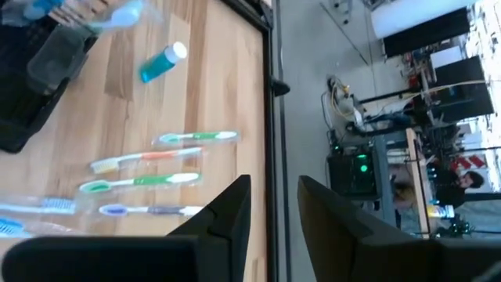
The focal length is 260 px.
Query: the move, not forward, that aims the claw at the small teal bottle located at <164, 59>, in centimetres? A rough figure will do.
Result: left 13 and up 4
Query: How far must the arm move sideways so the gripper is aligned with the toothbrush located at <105, 165>, in centimetres? A rough figure will do.
Result: left 19
Query: At what distance from the camera does the small teal bottle located at <164, 59> appear, in centimetres? A rough figure will do. Leave out the unit.
Result: 34
